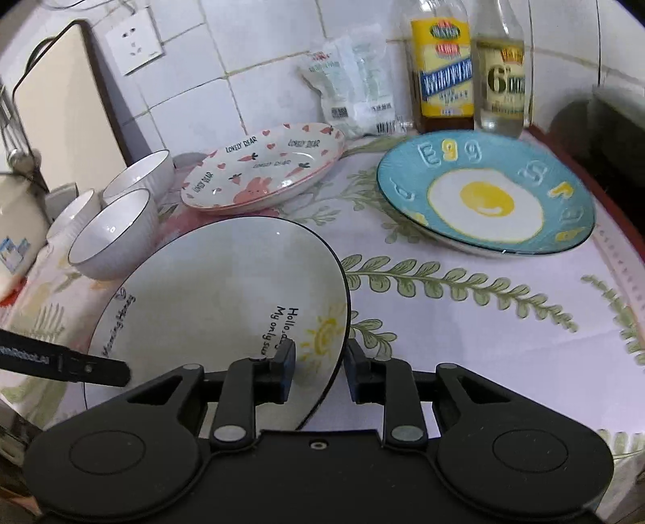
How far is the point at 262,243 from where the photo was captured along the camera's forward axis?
0.203 meters

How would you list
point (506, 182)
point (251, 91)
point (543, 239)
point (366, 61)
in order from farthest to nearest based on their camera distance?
point (251, 91) > point (366, 61) > point (506, 182) > point (543, 239)

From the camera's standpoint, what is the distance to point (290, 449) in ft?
0.178

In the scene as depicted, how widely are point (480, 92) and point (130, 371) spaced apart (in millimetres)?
481

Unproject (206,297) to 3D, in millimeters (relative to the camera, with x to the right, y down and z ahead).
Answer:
(-79, 12, 202)

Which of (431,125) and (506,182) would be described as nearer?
(506,182)

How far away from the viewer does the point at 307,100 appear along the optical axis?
1.229ft

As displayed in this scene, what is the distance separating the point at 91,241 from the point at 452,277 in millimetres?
374

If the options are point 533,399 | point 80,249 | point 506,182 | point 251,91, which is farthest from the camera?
point 251,91

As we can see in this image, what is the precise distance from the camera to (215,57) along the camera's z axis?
1.055 ft

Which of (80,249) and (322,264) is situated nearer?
(322,264)

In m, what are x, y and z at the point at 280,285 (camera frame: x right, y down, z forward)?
(-0.024, 0.004, 0.191)

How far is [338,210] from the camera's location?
0.272 m

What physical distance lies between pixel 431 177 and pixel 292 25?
10.82 inches

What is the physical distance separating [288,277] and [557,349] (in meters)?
0.181

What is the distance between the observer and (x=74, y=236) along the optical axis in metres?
0.349

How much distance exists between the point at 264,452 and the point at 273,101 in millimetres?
440

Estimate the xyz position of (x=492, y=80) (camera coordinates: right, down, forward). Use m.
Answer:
(0.221, -0.252, 0.269)

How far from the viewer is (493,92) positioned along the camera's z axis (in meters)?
0.280

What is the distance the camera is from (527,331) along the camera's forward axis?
15.3 cm

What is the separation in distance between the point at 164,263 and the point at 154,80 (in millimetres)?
351

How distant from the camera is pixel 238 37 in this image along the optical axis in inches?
11.82

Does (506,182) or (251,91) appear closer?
(506,182)
